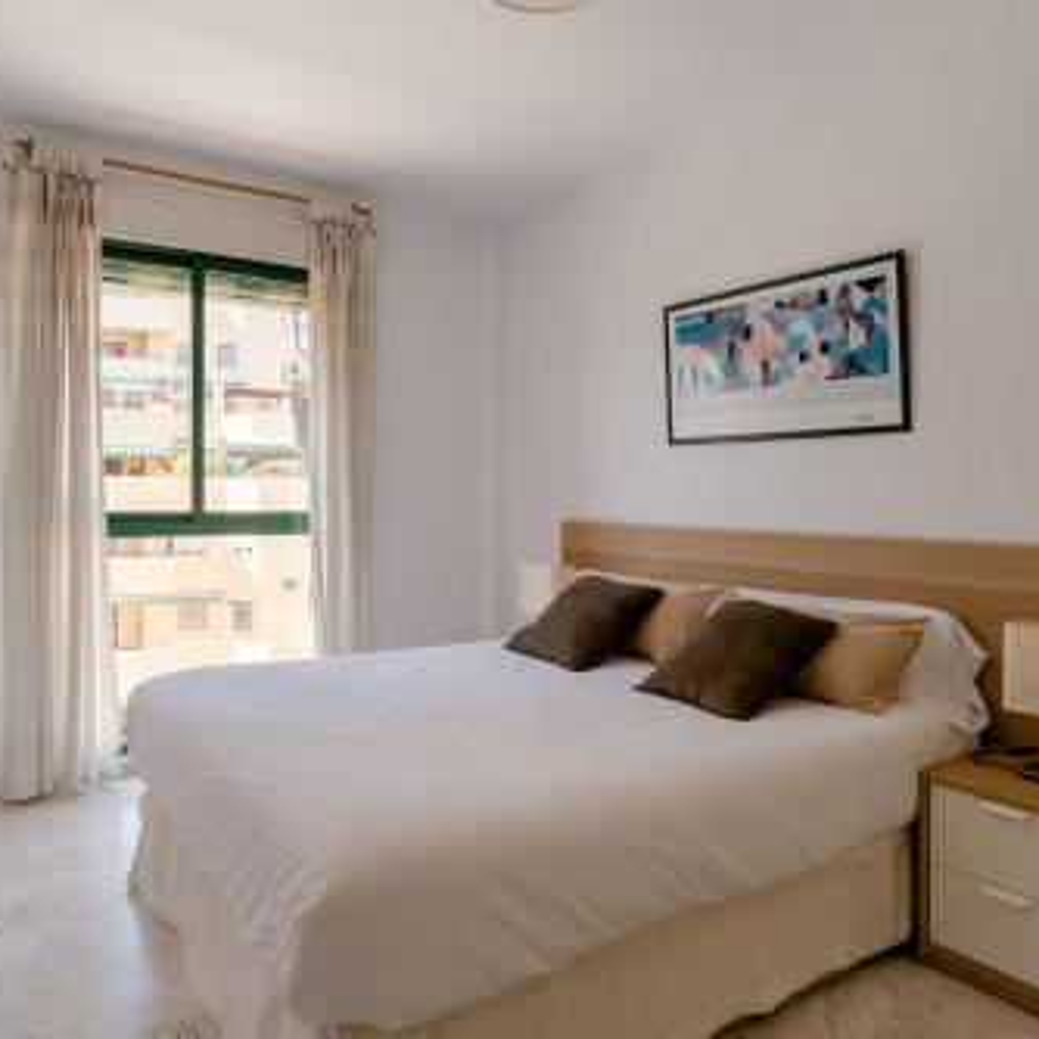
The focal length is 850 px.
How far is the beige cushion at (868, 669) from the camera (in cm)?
248.2
